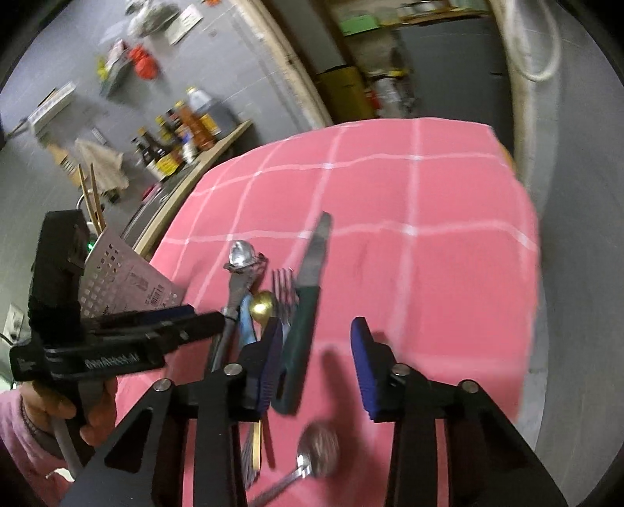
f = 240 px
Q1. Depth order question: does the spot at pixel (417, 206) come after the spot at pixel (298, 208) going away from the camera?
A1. No.

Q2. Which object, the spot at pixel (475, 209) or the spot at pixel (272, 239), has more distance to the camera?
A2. Ranking the spot at pixel (475, 209) and the spot at pixel (272, 239) by depth, the farther comes out as the spot at pixel (272, 239).

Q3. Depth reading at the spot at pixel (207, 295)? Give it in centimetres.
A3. The z-distance from the camera to the spot at pixel (207, 295) is 24.4cm.

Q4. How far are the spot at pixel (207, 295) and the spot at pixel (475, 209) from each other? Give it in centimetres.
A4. From the spot at pixel (207, 295) to the spot at pixel (475, 209) it is 27.3cm.

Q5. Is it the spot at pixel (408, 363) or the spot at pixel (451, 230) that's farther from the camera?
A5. Comparing the spot at pixel (408, 363) with the spot at pixel (451, 230), the object at greater depth is the spot at pixel (451, 230).

